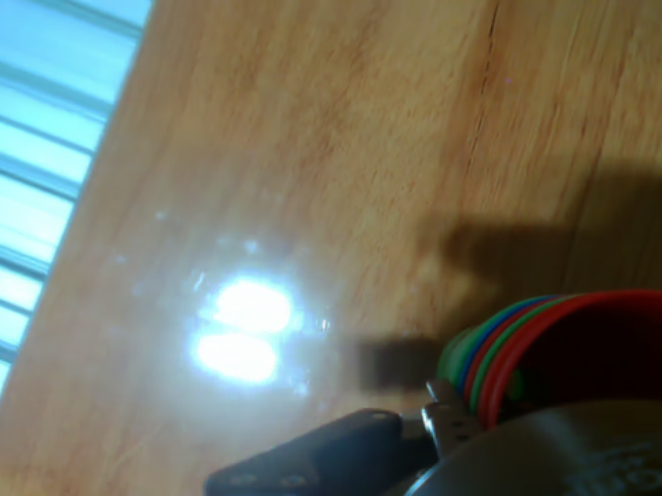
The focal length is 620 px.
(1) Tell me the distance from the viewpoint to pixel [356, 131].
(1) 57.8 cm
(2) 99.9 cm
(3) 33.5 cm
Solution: (3)
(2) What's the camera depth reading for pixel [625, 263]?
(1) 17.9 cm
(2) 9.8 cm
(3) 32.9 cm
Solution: (3)
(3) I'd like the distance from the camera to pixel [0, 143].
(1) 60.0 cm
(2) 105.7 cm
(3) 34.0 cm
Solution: (3)
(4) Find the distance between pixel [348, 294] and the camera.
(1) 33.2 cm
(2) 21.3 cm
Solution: (1)
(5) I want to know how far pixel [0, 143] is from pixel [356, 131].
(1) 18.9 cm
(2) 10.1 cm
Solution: (1)
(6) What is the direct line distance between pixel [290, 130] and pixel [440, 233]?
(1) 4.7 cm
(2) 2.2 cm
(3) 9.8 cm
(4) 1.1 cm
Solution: (3)
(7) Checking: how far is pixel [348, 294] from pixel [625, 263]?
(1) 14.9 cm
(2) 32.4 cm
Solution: (1)
